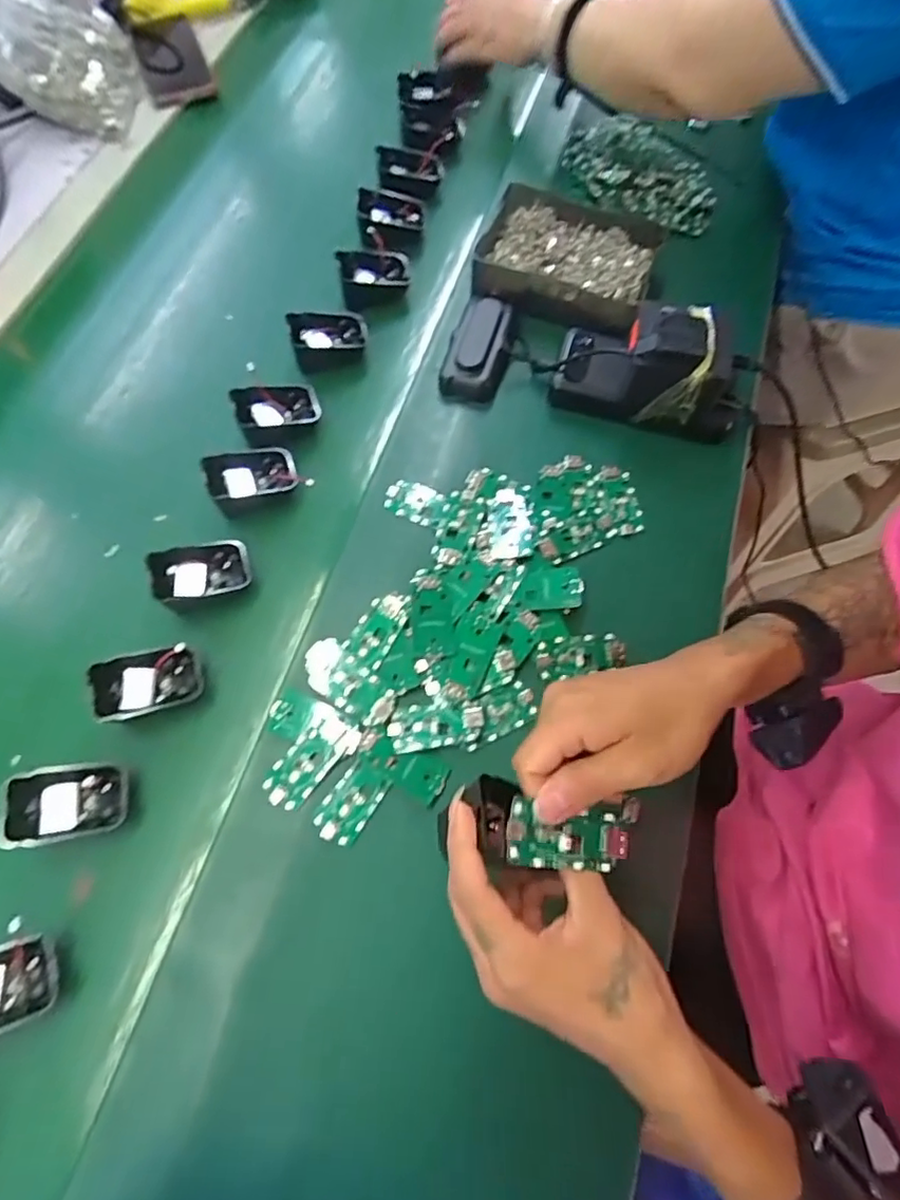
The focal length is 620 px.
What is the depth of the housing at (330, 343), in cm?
56.1
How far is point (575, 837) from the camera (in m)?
0.320
